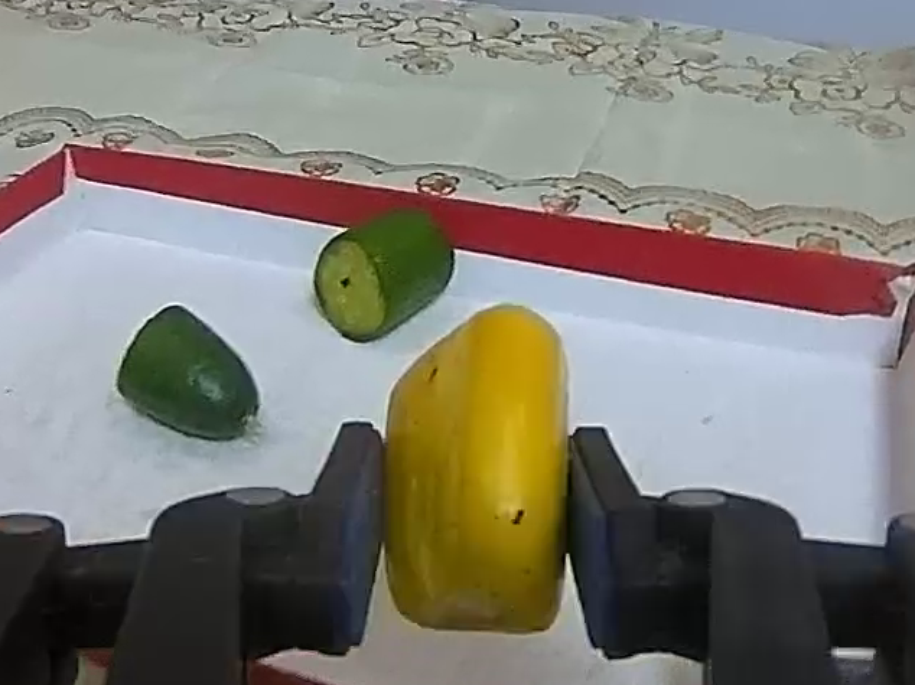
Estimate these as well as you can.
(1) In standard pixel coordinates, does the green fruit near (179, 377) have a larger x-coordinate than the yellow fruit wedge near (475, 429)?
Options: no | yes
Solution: no
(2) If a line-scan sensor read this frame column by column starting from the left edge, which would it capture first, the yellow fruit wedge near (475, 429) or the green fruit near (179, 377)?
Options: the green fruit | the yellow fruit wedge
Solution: the green fruit
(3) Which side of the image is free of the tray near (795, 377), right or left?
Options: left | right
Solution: left
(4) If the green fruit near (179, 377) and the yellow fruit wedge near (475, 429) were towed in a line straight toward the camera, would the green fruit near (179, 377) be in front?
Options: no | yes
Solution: no
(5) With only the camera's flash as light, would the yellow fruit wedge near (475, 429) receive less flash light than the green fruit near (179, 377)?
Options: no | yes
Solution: no
